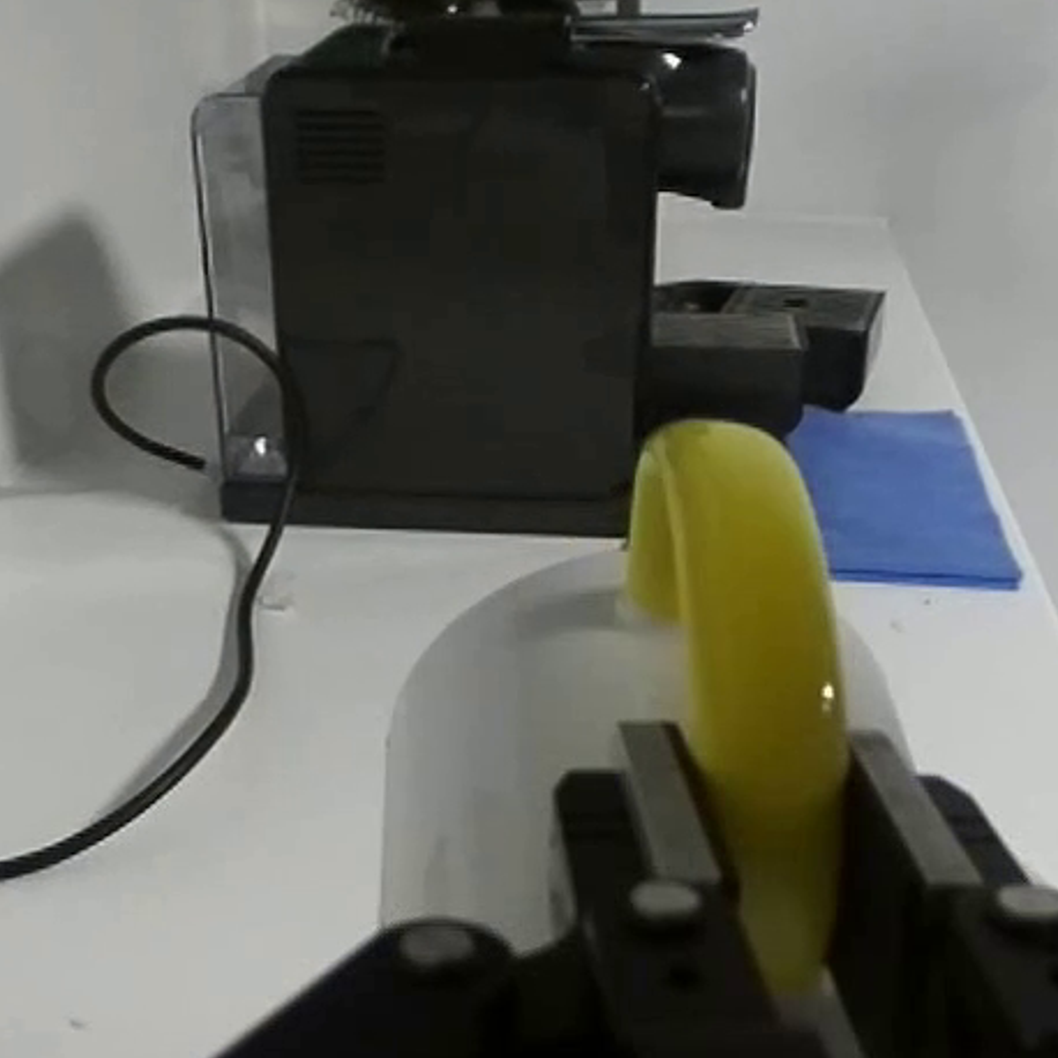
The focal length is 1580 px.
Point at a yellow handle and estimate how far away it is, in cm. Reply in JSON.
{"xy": [728, 560], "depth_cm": 16.2}
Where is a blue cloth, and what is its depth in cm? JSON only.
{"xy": [892, 467], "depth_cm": 91.8}
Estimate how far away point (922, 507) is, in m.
0.87
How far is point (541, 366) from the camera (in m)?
0.81
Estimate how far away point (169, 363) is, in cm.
87.2
